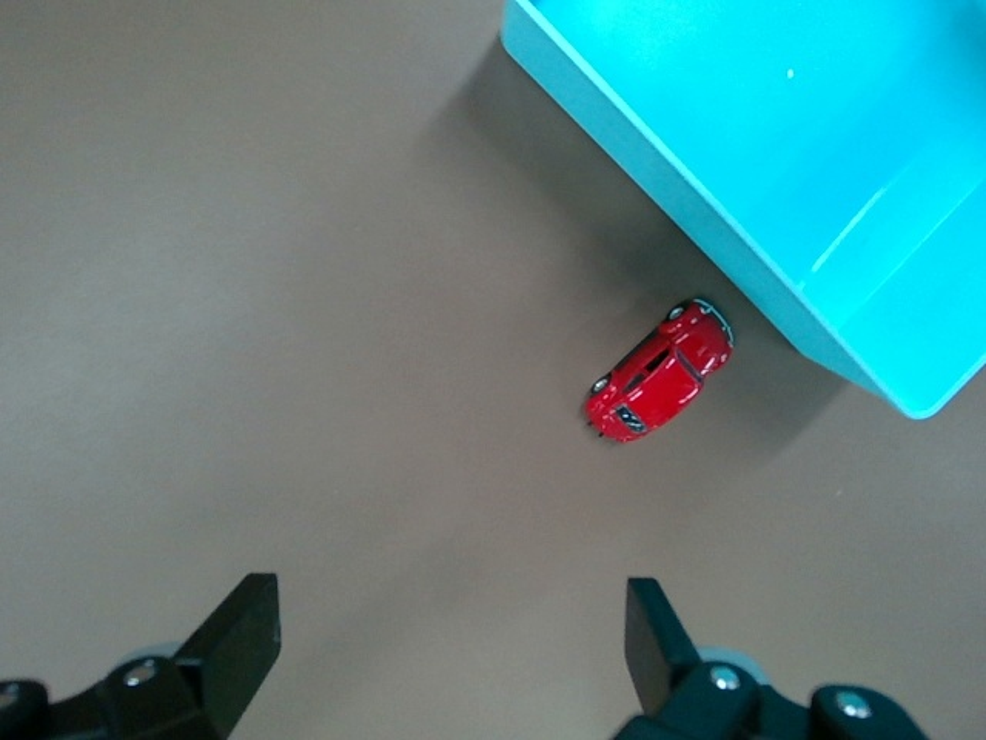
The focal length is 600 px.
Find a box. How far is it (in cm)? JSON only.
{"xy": [861, 139], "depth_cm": 38.7}
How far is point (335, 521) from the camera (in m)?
0.408
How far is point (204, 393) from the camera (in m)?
0.373
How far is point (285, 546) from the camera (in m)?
0.408
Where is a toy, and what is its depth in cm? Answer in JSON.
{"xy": [660, 372], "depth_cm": 37.6}
